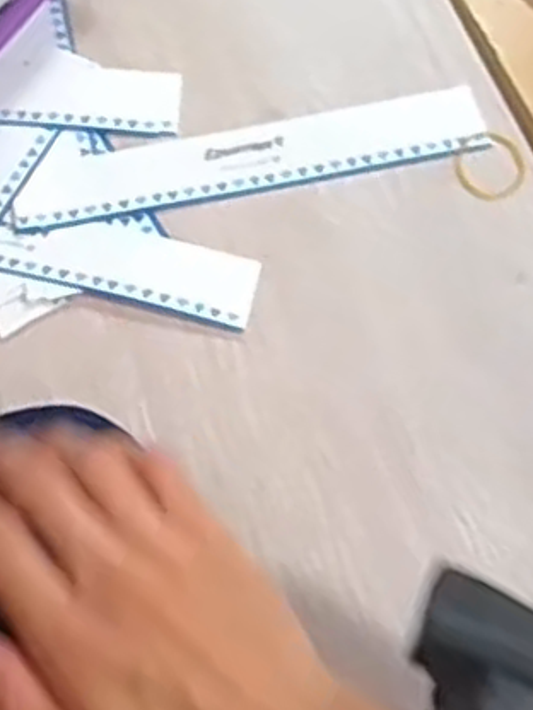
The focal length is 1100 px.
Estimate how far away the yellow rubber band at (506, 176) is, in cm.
49.3
